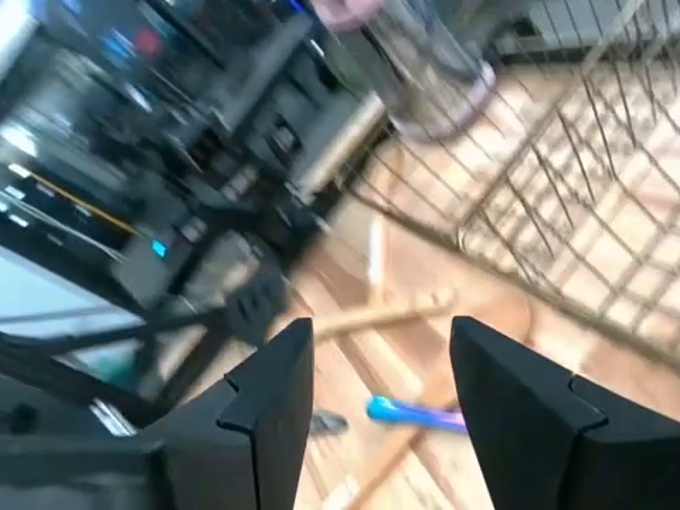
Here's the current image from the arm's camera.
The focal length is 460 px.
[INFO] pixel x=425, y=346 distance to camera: 43cm
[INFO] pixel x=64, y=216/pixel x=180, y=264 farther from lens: pixel x=64, y=216
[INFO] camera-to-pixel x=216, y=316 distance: 72cm
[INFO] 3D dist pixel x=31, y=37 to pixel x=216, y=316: 320cm
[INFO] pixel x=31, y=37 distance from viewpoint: 293cm
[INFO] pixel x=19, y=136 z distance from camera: 301cm
